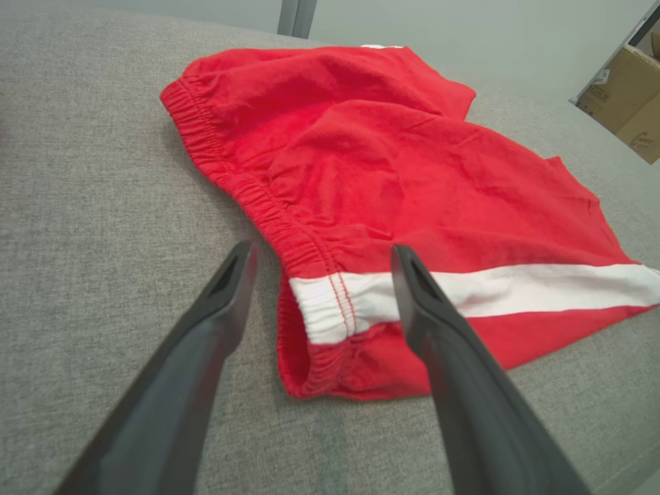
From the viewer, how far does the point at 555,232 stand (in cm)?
22.1

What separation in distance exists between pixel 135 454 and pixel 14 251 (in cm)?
11.7

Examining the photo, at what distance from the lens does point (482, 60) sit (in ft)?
2.543

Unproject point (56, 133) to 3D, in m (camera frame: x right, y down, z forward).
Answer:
(-0.138, -0.058, 0.154)

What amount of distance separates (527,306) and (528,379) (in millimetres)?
39

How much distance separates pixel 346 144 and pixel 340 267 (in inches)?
3.44

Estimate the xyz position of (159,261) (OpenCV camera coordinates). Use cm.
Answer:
(-7.2, 0.6, 13.7)

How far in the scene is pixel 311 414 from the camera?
0.127 m

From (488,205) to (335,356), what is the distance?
0.521 ft

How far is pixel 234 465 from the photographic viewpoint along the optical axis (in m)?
0.110

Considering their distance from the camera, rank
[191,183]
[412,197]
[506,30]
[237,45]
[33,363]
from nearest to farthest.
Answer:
[33,363] → [191,183] → [412,197] → [237,45] → [506,30]

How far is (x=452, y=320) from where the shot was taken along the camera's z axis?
81 mm

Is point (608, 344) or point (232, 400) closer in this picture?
point (232, 400)

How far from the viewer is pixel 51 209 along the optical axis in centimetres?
13.2

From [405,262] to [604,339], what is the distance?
0.597ft

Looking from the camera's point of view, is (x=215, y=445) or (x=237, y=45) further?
(x=237, y=45)

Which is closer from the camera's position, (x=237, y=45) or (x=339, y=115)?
(x=339, y=115)

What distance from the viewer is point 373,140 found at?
19.2cm

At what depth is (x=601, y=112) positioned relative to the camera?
95.6cm

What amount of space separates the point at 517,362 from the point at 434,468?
0.235 feet

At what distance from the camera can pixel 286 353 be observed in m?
0.123

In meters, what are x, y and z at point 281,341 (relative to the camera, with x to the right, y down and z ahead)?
(-0.018, 0.035, 0.126)

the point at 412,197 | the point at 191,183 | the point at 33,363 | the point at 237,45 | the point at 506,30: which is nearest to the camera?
the point at 33,363
